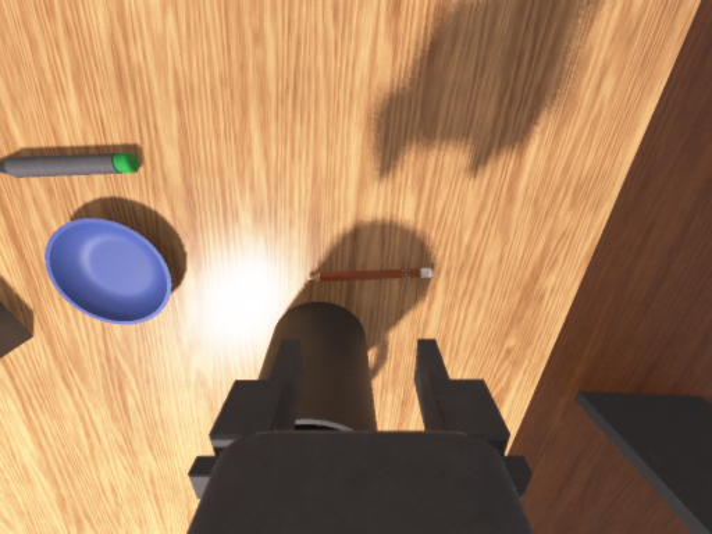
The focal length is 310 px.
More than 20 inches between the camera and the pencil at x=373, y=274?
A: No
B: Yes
A: No
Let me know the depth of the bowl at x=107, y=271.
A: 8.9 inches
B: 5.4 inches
A: 8.9 inches
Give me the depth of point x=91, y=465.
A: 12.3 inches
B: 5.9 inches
A: 12.3 inches
